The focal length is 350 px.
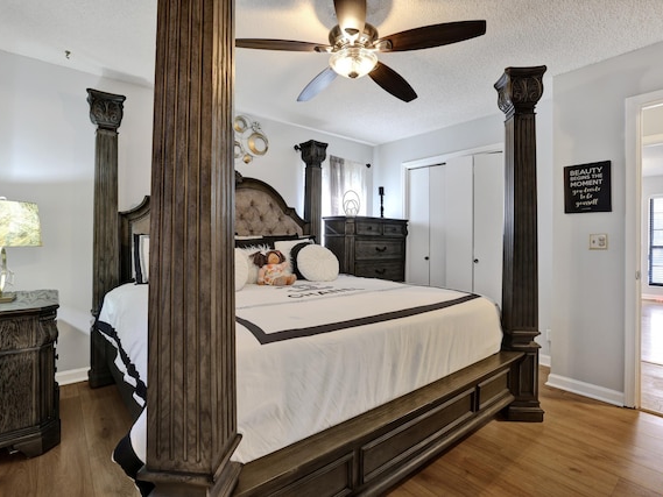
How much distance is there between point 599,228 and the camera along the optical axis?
2587mm

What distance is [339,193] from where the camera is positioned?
448 cm

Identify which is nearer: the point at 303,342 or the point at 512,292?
the point at 303,342

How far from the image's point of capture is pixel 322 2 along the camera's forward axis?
1.96 metres

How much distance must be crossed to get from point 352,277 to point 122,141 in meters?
2.25

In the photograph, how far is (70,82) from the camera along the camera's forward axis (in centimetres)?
274

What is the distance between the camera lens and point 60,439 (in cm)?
196

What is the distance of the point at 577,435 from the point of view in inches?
79.9

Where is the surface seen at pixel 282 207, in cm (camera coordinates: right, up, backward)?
(-52, 44, -378)

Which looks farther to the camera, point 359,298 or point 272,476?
point 359,298

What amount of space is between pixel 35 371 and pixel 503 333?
2.70 metres

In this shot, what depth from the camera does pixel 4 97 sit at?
2489 mm

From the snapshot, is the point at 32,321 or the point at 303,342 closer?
the point at 303,342

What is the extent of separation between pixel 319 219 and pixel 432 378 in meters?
2.46

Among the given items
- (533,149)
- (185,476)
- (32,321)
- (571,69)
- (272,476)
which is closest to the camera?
(185,476)

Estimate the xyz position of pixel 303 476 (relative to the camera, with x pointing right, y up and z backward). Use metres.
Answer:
(-0.10, -0.79, -1.22)

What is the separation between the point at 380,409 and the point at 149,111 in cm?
308

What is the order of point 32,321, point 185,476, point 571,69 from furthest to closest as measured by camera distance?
point 571,69
point 32,321
point 185,476

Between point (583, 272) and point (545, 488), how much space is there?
1706mm

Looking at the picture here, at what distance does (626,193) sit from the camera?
8.01 feet

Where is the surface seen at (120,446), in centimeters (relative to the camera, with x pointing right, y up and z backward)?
(-64, -60, -108)

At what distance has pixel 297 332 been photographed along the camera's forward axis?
4.53 feet

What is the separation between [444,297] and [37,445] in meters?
2.34
